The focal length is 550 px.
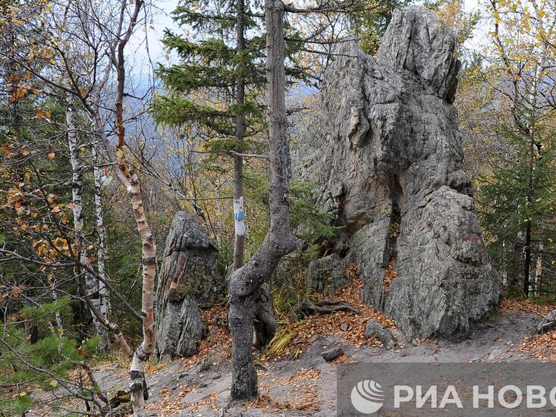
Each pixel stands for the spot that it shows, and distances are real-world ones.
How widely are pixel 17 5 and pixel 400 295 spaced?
7.96 metres

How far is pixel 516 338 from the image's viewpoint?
31.6 ft

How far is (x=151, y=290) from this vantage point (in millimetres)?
5404

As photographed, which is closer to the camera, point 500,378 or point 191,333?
point 500,378

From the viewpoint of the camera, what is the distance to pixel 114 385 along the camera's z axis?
12.3 m

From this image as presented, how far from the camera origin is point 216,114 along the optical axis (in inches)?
418

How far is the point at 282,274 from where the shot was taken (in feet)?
42.0

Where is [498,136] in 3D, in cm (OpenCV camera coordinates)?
(668, -218, 1594)

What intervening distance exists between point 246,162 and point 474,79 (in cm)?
979

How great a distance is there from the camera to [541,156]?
10.7 m

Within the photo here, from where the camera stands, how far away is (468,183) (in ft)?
37.5

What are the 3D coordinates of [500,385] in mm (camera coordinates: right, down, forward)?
(3405, 2694, 8327)

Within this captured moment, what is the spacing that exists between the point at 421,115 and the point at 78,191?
26.0 feet

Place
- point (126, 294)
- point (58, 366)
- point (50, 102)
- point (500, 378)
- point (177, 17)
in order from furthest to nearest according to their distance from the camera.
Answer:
point (126, 294), point (50, 102), point (177, 17), point (500, 378), point (58, 366)

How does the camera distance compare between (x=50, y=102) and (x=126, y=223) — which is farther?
(x=126, y=223)

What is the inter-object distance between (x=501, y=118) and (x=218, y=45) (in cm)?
942

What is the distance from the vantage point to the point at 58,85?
500 cm

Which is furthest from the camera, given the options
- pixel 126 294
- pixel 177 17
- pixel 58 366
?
pixel 126 294

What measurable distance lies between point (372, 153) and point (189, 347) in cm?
575

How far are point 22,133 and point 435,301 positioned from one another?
10156mm

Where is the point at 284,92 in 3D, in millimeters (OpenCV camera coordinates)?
(122, -1814, 8477)

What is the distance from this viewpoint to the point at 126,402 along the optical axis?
8.11 meters
